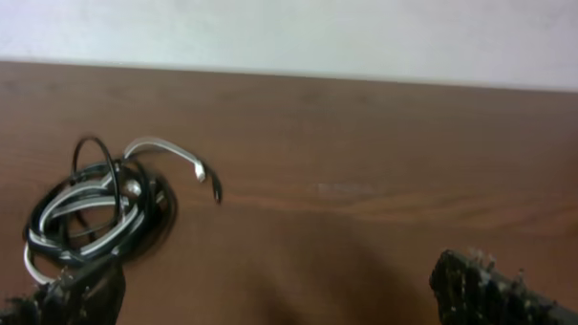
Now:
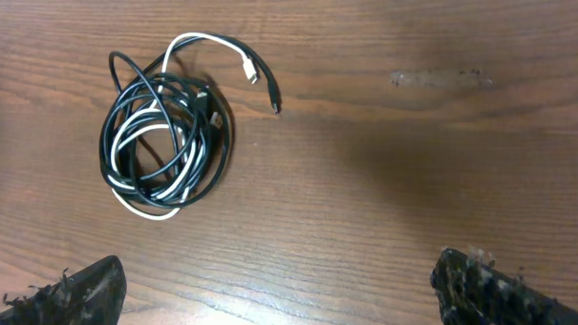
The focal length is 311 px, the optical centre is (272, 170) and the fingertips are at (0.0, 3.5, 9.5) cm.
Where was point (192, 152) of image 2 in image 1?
[132, 215]
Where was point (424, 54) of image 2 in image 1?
[337, 173]
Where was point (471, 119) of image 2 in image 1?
[373, 213]
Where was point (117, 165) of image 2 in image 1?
[44, 226]
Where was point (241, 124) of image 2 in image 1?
[183, 211]
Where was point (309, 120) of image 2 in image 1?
[245, 209]
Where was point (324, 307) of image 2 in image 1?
out of view
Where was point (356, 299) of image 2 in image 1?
out of view
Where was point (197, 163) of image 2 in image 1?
[134, 227]
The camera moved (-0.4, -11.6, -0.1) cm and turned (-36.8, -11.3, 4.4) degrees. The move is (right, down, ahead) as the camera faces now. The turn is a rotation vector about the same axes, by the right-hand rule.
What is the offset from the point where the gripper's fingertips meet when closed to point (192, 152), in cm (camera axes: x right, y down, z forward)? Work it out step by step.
Match in image 1: (132, 215)
Lens distortion: small
Without the rotation = (132, 215) rotated by (36.8, 11.3, -4.4) degrees = (187, 14)
Shift in y = 14 - 152 = -138 px
Pixels from centre = 14 - 170 = -156 px
Depth = (focal length · move down - pixels from centre · move ahead) / shift = (311 · (-11.6) - (-156) · (-0.1)) / (-138) = (-3607.6 - 15.6) / (-138) = -3623.2 / (-138) = 26.3 cm
Right of the camera = (x - centre x) · depth / focal length = (192 - 272) · 26.3 / 311 = -6.8 cm
Down from the camera = (y - centre y) · depth / focal length = (152 - 170) · 26.3 / 311 = -1.5 cm
Offset = (right, down, depth) - fingertips = (-6.8, -1.5, 26.3) - (0.0, 3.5, 9.5) = (-6.8, -5.0, 16.8) cm
Would the fingertips close on that exact spot? no
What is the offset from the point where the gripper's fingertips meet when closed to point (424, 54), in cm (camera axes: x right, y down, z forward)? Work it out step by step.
Match in image 1: (337, 173)
Lens distortion: small
Without the rotation = (337, 173) rotated by (36.8, 11.3, -4.4) degrees = (424, -79)
Shift in y = -79 - 54 = -133 px
Pixels from centre = -79 - 170 = -249 px
Depth = (focal length · move down - pixels from centre · move ahead) / shift = (311 · (-11.6) - (-249) · (-0.1)) / (-133) = (-3607.6 - 24.9) / (-133) = -3632.5 / (-133) = 27.3 cm
Right of the camera ≈ 13.5 cm
Down from the camera ≈ -10.3 cm
Offset = (right, down, depth) - fingertips = (13.5, -10.3, 27.3) - (0.0, 3.5, 9.5) = (13.5, -13.8, 17.8) cm
Would the fingertips close on that exact spot? no
